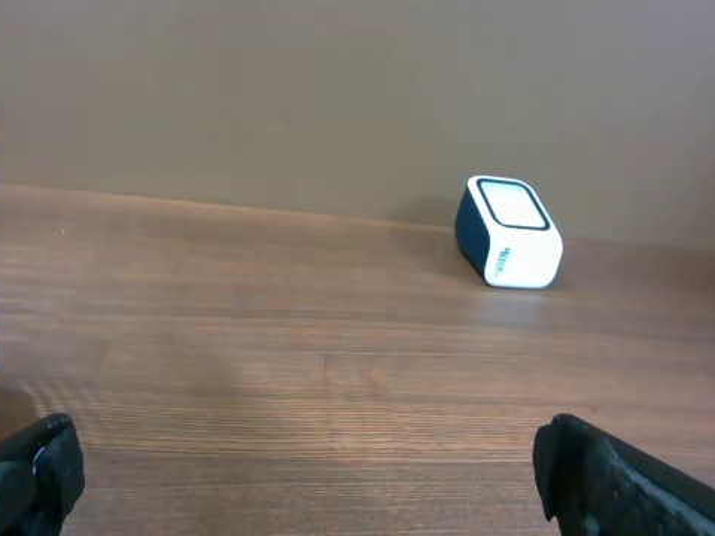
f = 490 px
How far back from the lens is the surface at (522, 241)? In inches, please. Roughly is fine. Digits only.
21

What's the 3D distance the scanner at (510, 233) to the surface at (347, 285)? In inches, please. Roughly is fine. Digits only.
7

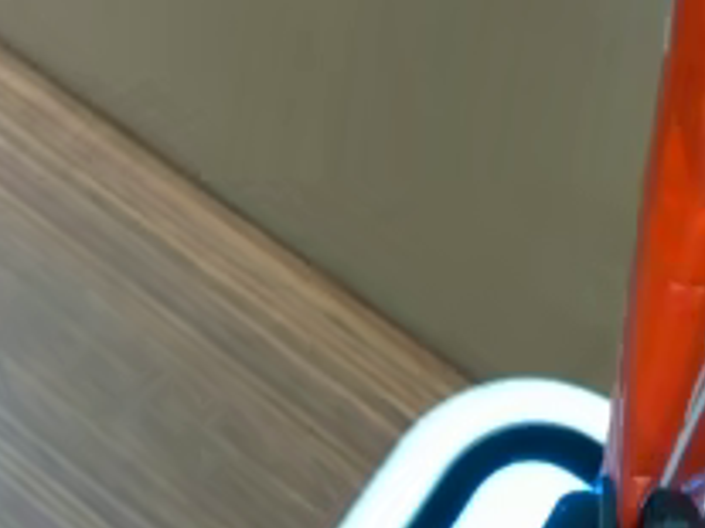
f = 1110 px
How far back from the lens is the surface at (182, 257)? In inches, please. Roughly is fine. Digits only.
12

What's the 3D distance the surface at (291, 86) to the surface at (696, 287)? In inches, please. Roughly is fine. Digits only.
7

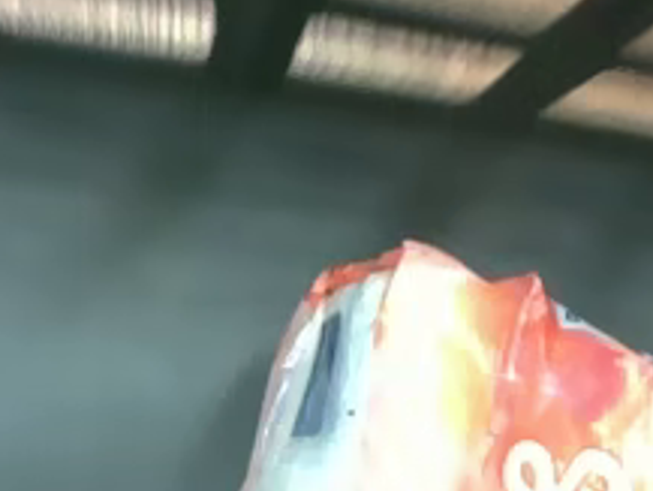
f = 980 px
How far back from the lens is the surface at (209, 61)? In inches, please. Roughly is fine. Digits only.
5

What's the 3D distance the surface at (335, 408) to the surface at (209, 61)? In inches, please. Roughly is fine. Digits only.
2

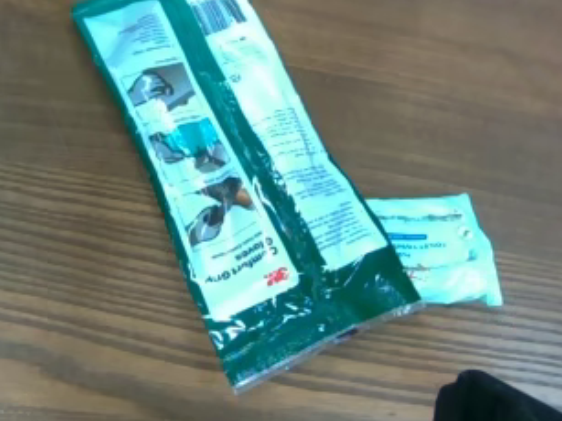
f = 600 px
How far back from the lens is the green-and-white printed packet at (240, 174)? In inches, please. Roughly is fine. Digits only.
16

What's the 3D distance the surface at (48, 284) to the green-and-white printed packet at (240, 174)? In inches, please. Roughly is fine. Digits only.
6

